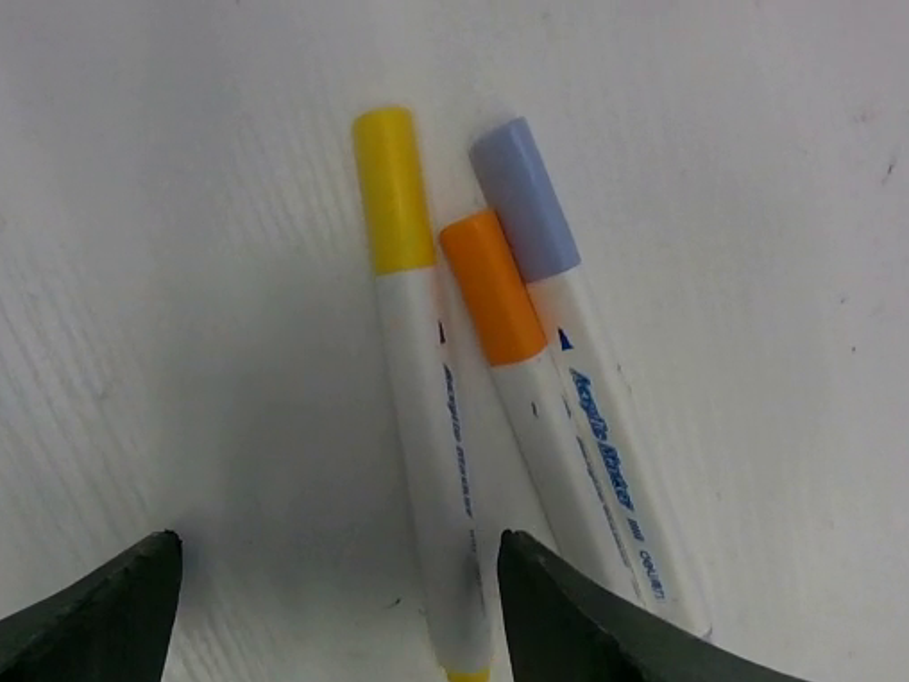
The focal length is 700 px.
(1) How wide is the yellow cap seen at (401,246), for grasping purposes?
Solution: 0.012m
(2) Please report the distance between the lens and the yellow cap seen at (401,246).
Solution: 0.135m
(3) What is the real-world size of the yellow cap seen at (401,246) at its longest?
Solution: 0.031m
